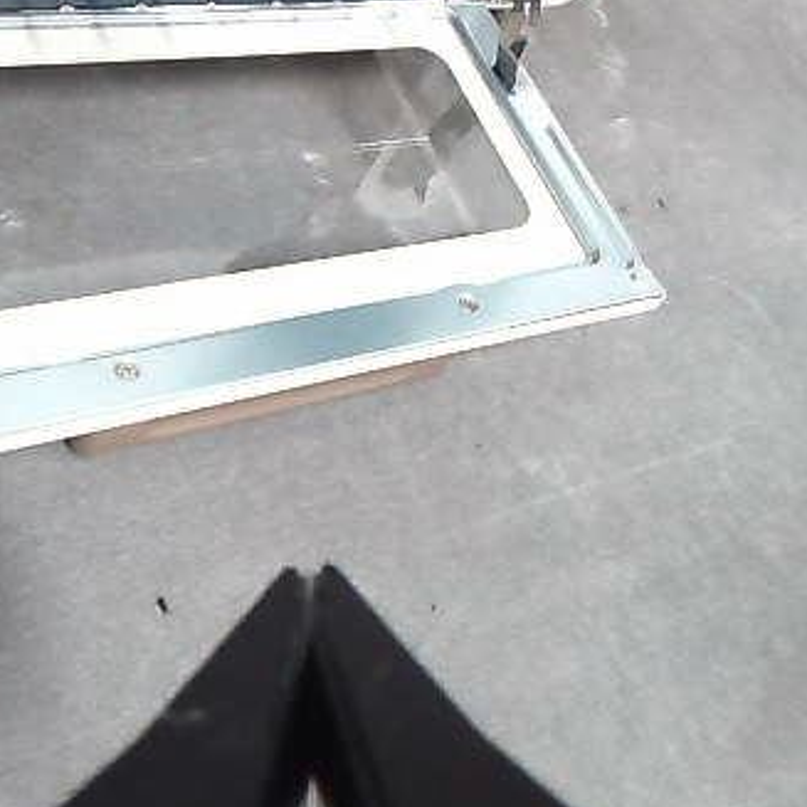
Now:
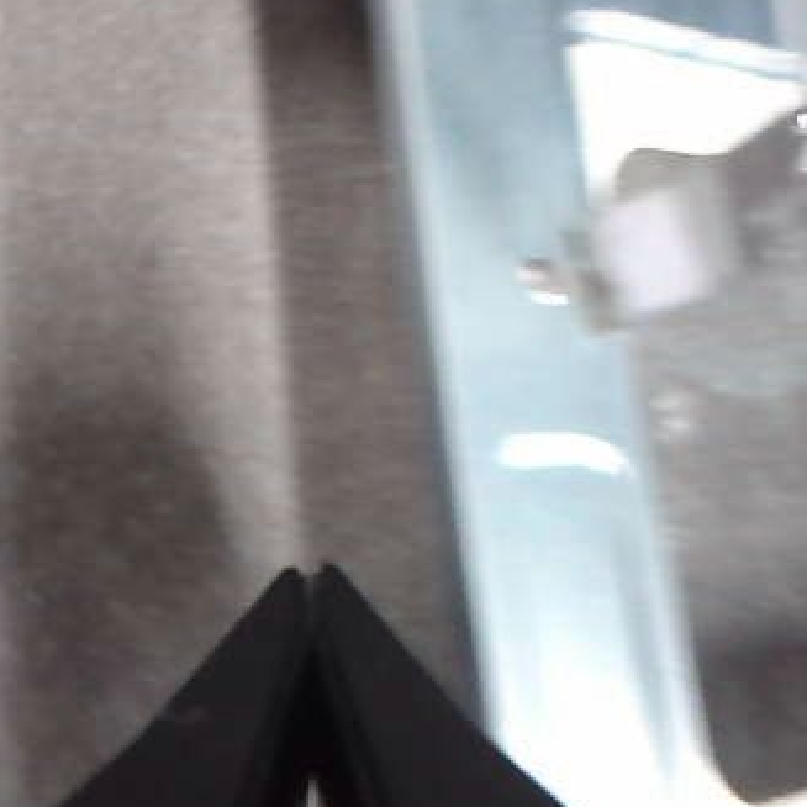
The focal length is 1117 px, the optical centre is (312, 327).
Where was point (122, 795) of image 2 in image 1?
on the gripper
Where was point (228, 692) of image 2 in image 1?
on the gripper
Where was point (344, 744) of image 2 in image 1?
on the gripper
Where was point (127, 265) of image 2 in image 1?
out of view
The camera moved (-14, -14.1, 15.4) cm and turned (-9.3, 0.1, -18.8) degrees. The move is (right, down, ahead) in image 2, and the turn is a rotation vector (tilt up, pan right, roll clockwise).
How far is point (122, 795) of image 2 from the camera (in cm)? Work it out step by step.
Match in image 1: it moves with the camera, so can't triangulate
Depth ≈ 7.9 cm
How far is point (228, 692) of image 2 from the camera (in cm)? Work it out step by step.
Match in image 1: it moves with the camera, so can't triangulate
Depth ≈ 9.3 cm
